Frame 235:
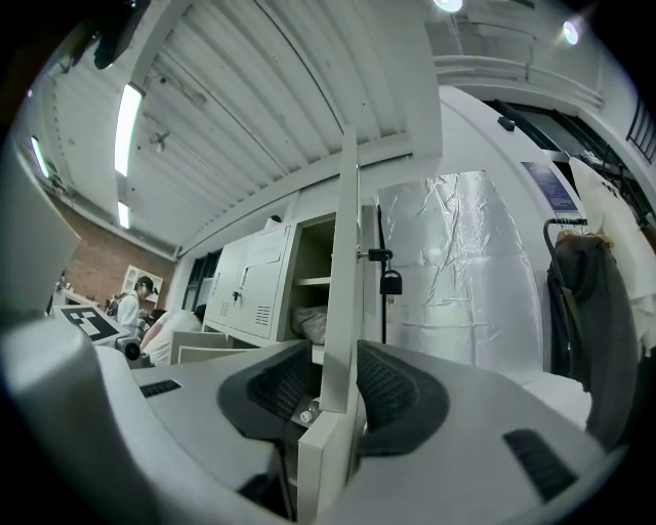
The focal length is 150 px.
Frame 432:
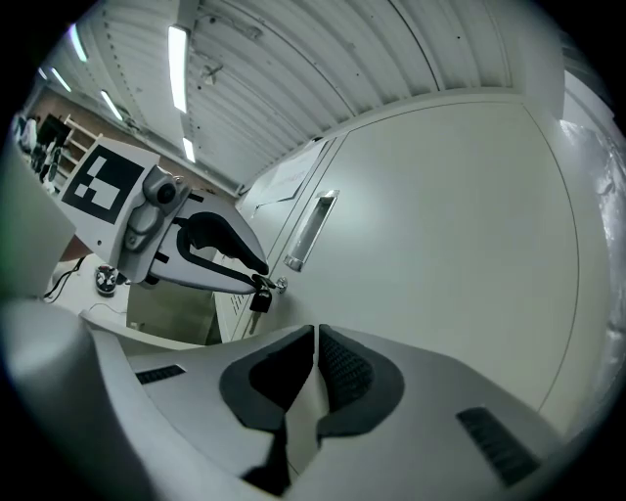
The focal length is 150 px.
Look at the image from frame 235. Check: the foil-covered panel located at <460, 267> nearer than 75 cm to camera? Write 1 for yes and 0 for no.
1
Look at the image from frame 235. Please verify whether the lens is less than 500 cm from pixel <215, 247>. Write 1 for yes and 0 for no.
1
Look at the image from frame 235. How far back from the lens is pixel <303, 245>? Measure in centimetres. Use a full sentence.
The depth of pixel <303, 245> is 61.0 cm.
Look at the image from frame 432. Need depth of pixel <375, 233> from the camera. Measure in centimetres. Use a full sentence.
Pixel <375, 233> sits 11.7 cm from the camera.
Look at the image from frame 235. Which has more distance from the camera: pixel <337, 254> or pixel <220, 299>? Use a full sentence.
Comparing pixel <337, 254> and pixel <220, 299>, the more distant object is pixel <220, 299>.
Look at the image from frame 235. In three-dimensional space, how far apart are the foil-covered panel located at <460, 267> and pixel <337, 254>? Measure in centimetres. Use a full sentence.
distance from the foil-covered panel located at <460, 267> to pixel <337, 254> is roughly 38.1 cm
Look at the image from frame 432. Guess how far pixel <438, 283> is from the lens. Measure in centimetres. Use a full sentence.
The camera sees pixel <438, 283> at a depth of 7.2 cm.
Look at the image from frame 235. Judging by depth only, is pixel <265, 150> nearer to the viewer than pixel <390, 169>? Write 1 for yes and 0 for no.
0
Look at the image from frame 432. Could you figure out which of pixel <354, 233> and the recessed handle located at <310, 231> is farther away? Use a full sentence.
Between pixel <354, 233> and the recessed handle located at <310, 231>, the one lying at greater depth is the recessed handle located at <310, 231>.
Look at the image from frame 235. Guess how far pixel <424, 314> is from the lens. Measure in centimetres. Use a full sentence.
Relative to the camera, pixel <424, 314> sits at a depth of 33.9 cm.
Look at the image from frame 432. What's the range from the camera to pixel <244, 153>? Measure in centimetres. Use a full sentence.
The z-distance from the camera to pixel <244, 153> is 244.9 cm.
